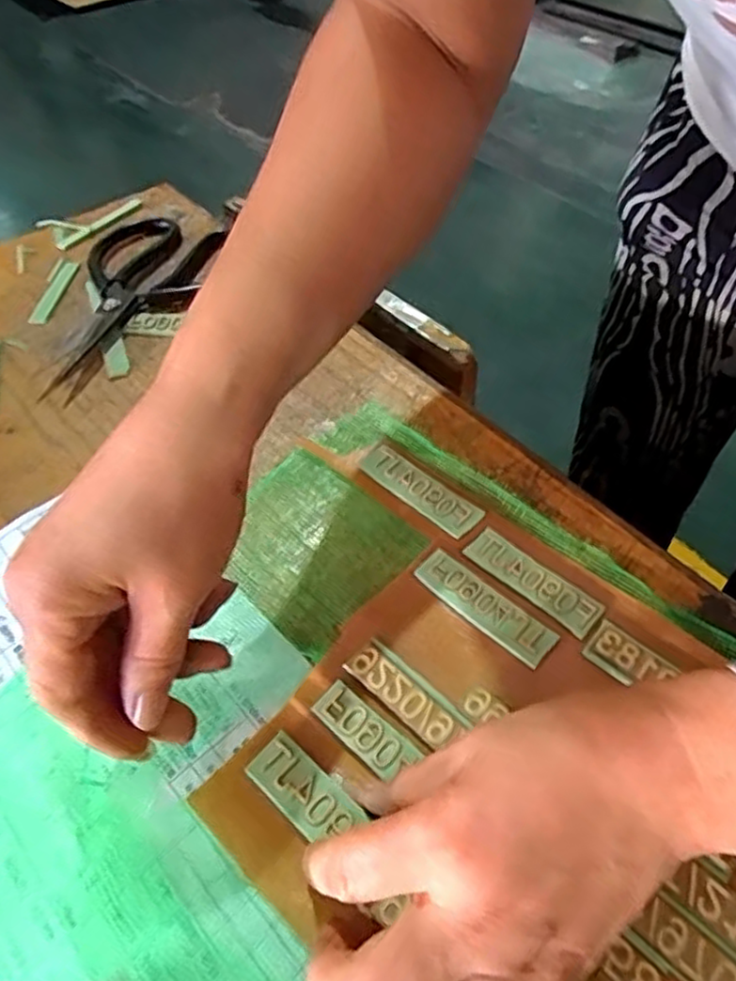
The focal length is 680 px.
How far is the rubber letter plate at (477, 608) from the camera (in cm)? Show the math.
Opposite edges: (423, 561), (547, 654)
Real size ≈ 7.3 cm
Size in pixels = sqrt((547 - 423)^2 + (654 - 561)^2) = 155 px
Distance from the camera = focal length * real size / size in pixels = 680 * 7.3 / 155 = 32.0 cm
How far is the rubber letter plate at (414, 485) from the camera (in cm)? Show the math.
Opposite edges: (365, 453), (474, 527)
Real size ≈ 7.0 cm
Size in pixels = sqrt((474 - 365)^2 + (527 - 453)^2) = 132 px
Distance from the camera = focal length * real size / size in pixels = 680 * 7.0 / 132 = 36.1 cm
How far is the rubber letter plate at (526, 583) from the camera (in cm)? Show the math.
Opposite edges: (475, 538), (594, 625)
Real size ≈ 7.1 cm
Size in pixels = sqrt((594 - 475)^2 + (625 - 538)^2) = 147 px
Distance from the camera = focal length * real size / size in pixels = 680 * 7.1 / 147 = 32.8 cm
